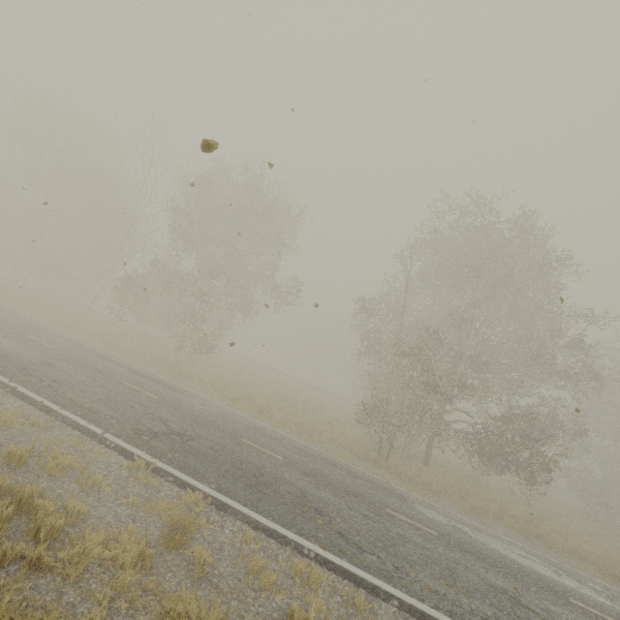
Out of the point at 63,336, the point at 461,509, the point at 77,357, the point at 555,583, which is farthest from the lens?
the point at 63,336

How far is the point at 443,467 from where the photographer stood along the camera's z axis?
19750 millimetres

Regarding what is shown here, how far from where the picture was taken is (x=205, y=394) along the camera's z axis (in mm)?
15891

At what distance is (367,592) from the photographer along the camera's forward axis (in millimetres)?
5660

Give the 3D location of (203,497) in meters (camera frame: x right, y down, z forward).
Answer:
(-2.23, 3.94, 6.52)

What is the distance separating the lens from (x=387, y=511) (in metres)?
9.14

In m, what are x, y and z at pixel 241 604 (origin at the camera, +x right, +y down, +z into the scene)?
(-0.97, 4.19, 4.42)

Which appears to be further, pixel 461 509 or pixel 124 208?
pixel 124 208

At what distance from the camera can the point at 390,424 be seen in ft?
55.7

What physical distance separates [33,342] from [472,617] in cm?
1567

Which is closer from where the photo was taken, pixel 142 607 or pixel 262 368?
pixel 142 607

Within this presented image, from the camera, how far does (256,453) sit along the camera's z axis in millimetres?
9617

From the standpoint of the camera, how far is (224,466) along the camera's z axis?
7.99m

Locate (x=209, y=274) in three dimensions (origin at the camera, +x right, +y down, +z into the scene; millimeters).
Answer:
(-7368, -2598, 22781)

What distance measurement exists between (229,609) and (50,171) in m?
33.7

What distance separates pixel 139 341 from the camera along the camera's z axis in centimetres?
2145

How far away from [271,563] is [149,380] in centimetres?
1009

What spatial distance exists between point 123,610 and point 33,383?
7.40 metres

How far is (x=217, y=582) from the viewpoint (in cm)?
462

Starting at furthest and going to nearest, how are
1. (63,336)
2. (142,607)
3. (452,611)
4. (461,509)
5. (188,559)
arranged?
(63,336) → (461,509) → (452,611) → (188,559) → (142,607)

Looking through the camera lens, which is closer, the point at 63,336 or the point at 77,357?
the point at 77,357

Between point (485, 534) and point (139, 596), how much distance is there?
38.4 ft
